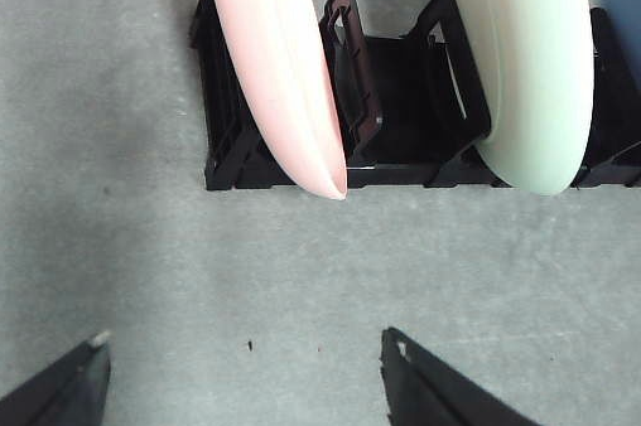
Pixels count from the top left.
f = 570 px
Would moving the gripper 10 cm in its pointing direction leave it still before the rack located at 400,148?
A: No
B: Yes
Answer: B
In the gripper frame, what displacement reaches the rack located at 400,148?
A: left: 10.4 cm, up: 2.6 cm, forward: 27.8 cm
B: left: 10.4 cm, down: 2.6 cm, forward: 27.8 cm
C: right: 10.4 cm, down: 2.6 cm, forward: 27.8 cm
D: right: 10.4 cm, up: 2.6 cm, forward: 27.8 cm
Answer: C
